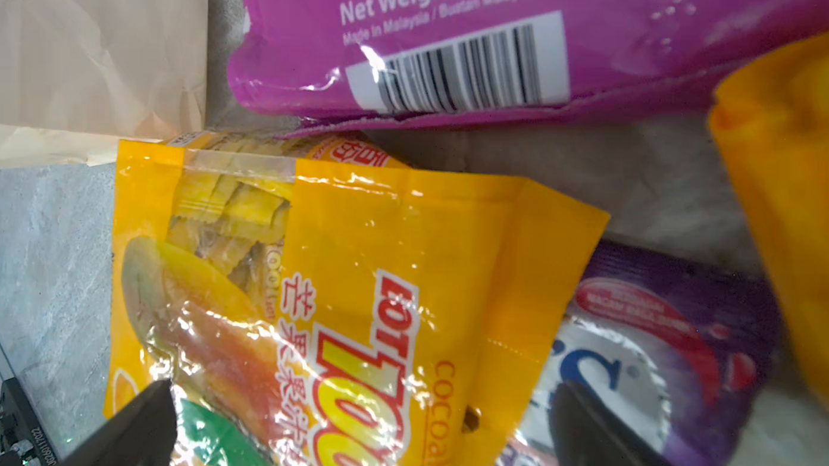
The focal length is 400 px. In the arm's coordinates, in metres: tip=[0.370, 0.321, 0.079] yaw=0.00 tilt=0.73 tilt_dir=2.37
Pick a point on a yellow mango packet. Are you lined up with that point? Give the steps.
Yellow mango packet: pixel (349, 290)
Spot straight below the gripper: (389, 389)
Offset right in the image: about -0.011 m
Offset up in the image: about 0.023 m
Image right, in the arm's axes = (cos(yaw), sin(yaw)) = (cos(0.00), sin(0.00)) = (1.000, 0.000)
Image up, in the arm's axes = (-sin(yaw), cos(yaw)) = (0.000, 1.000)
Move = offset right * image right + offset up * image up = -0.011 * (1.000, 0.000) + 0.023 * (0.000, 1.000) = (-0.011, 0.023) m
New position = tip + move = (0.370, 0.321) + (-0.011, 0.023) = (0.359, 0.344) m
Distance to move = sqrt((-0.011)^2 + 0.023^2) = 0.025 m
Lined up (within 0.02 m)? 0.025 >= 0.02, so no
